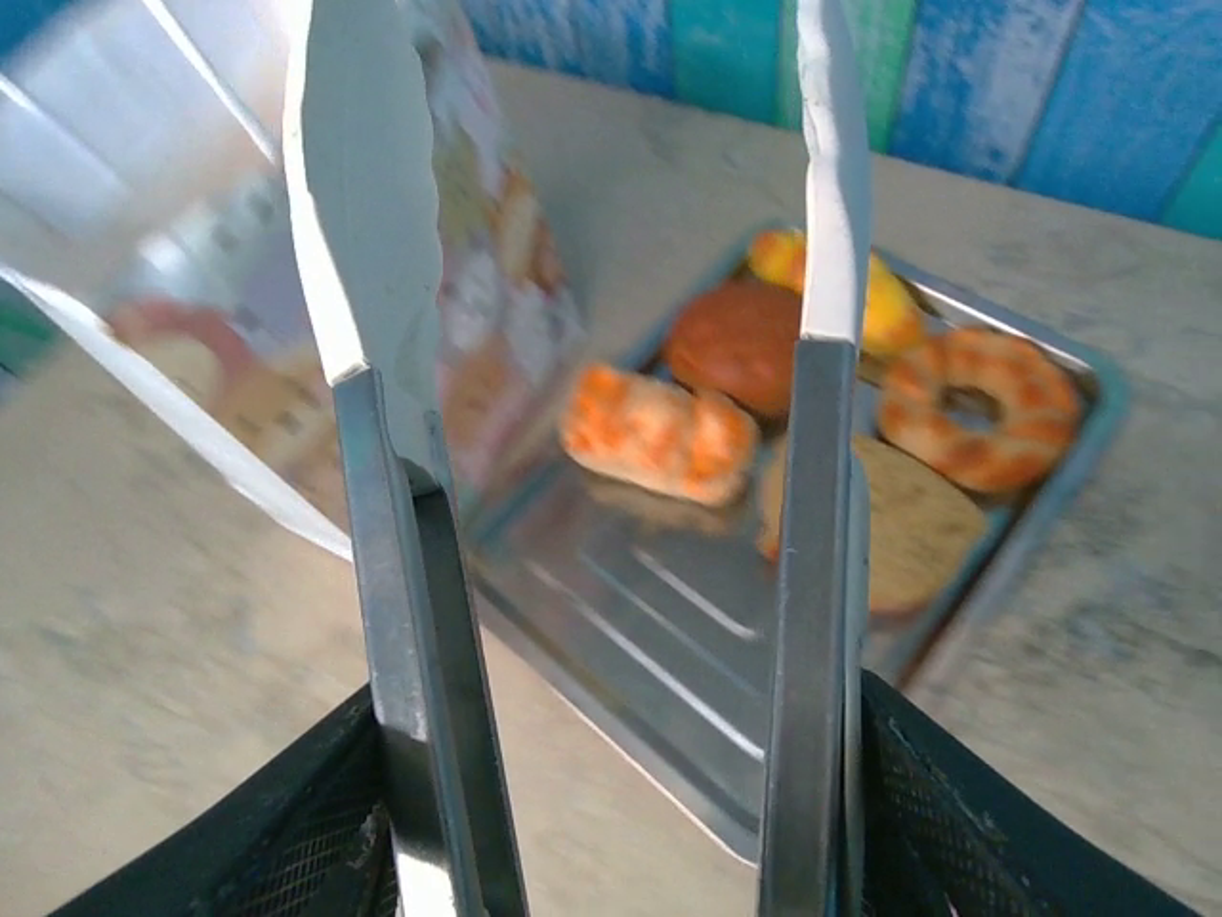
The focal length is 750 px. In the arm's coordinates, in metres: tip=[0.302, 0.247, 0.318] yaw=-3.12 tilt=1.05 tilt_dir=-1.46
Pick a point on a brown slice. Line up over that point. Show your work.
Brown slice: pixel (917, 526)
Going straight down, the gripper lands at: (736, 862)
Gap right in the image: about 0.109 m
Gap up in the image: about 0.152 m
Image right, in the arm's axes = (cos(yaw), sin(yaw)) = (cos(-3.12), sin(-3.12)) = (-1.000, -0.022)
Image up, in the arm's axes = (-sin(yaw), cos(yaw)) = (0.022, -1.000)
Move = gap right * image right + gap up * image up = 0.109 * (-1.000, -0.022) + 0.152 * (0.022, -1.000) = (-0.106, -0.154) m
Target = tip + move = (0.302, 0.247) + (-0.106, -0.154) = (0.196, 0.093) m
Length of the move = sqrt((-0.106)^2 + (-0.154)^2) = 0.187 m
Lined up to begin with (within 0.02 m)? 0.187 >= 0.02, so no
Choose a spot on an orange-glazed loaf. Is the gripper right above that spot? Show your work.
Orange-glazed loaf: pixel (659, 430)
Going straight down, the gripper lands at: (736, 862)
Gap right in the image: about -0.020 m
Gap up in the image: about 0.209 m
Image right, in the arm's axes = (cos(yaw), sin(yaw)) = (cos(-3.12), sin(-3.12)) = (-1.000, -0.022)
Image up, in the arm's axes = (-sin(yaw), cos(yaw)) = (0.022, -1.000)
Move = gap right * image right + gap up * image up = -0.020 * (-1.000, -0.022) + 0.209 * (0.022, -1.000) = (0.025, -0.209) m
Target = tip + move = (0.302, 0.247) + (0.025, -0.209) = (0.327, 0.038) m
Length of the move = sqrt(0.025^2 + (-0.209)^2) = 0.210 m
Lined up (within 0.02 m)? 0.210 >= 0.02, so no
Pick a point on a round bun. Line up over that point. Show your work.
Round bun: pixel (736, 344)
Going straight down, the gripper lands at: (736, 862)
Gap right in the image: about 0.027 m
Gap up in the image: about 0.264 m
Image right, in the arm's axes = (cos(yaw), sin(yaw)) = (cos(-3.12), sin(-3.12)) = (-1.000, -0.022)
Image up, in the arm's axes = (-sin(yaw), cos(yaw)) = (0.022, -1.000)
Move = gap right * image right + gap up * image up = 0.027 * (-1.000, -0.022) + 0.264 * (0.022, -1.000) = (-0.021, -0.265) m
Target = tip + move = (0.302, 0.247) + (-0.021, -0.265) = (0.281, -0.018) m
Length of the move = sqrt((-0.021)^2 + (-0.265)^2) = 0.266 m
Lined up to begin with (within 0.02 m)? 0.266 >= 0.02, so no
